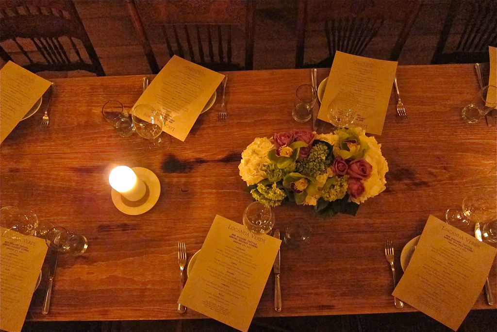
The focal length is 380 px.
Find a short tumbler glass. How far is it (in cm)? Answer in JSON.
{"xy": [66, 241], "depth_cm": 105.5}
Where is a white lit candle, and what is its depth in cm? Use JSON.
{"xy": [127, 183], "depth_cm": 101.0}
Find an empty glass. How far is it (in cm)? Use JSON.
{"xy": [150, 125], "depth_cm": 116.2}
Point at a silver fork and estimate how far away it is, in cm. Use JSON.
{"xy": [181, 269], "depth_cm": 101.8}
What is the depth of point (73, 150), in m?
1.16
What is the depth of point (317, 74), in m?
1.22
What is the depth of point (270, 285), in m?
1.00
